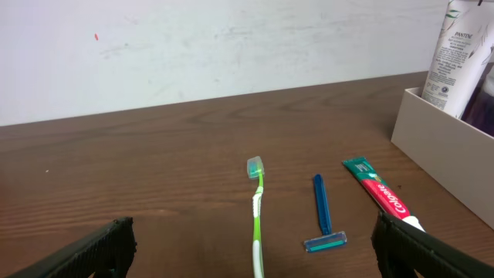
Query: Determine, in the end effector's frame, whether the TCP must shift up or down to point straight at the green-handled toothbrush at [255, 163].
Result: down
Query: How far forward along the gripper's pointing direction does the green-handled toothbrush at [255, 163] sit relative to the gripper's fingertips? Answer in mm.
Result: 249
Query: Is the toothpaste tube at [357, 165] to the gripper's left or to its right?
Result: right
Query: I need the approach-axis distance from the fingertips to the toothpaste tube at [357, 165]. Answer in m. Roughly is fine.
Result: 0.23
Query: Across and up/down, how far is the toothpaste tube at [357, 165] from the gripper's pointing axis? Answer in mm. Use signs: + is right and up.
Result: 153, -115
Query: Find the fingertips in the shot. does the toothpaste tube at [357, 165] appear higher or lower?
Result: higher
